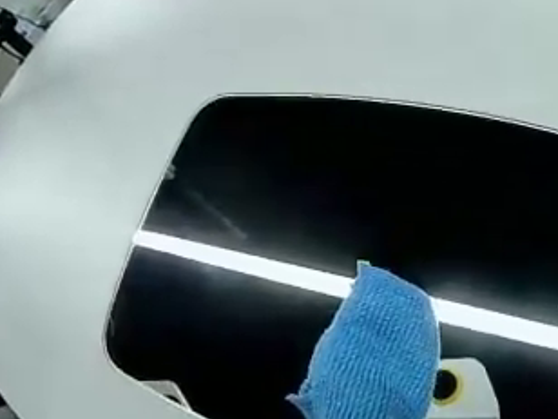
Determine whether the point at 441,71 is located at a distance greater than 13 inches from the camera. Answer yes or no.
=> No.
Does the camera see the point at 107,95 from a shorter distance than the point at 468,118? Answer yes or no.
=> No.
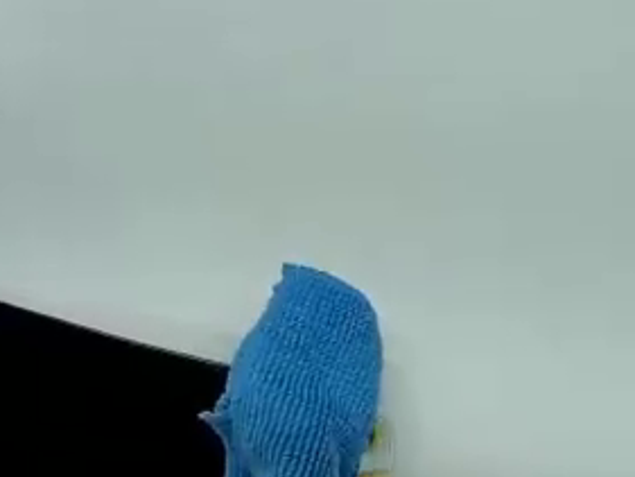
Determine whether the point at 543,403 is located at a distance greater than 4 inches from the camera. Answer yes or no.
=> Yes.
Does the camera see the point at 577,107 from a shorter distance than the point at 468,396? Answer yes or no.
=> No.
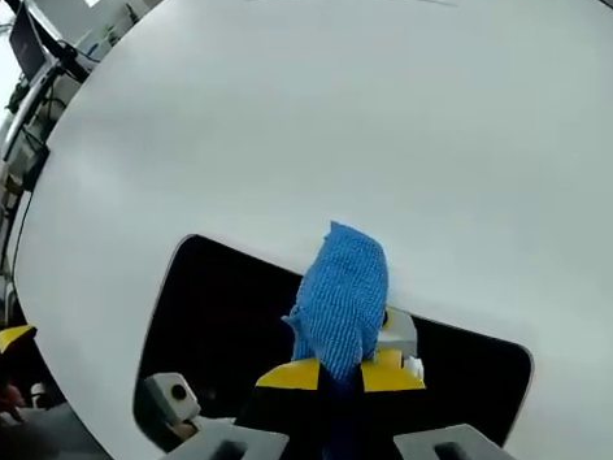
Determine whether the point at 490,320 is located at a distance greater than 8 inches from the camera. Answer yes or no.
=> No.
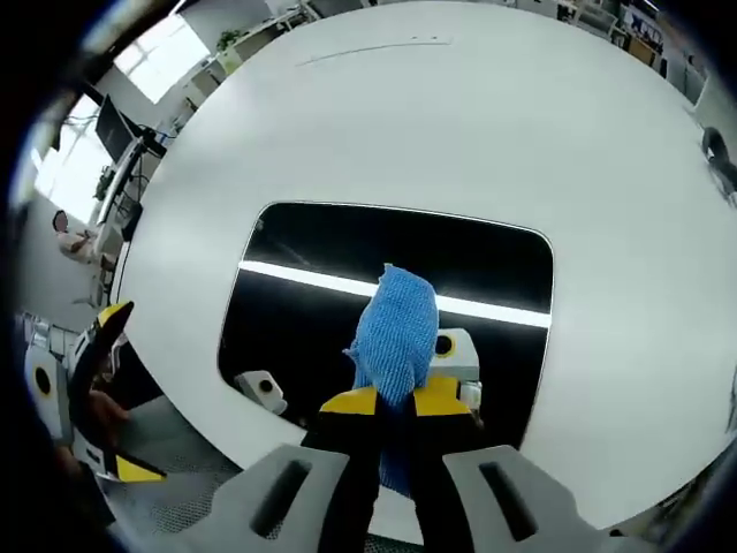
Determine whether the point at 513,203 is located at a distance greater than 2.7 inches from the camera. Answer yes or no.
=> Yes.
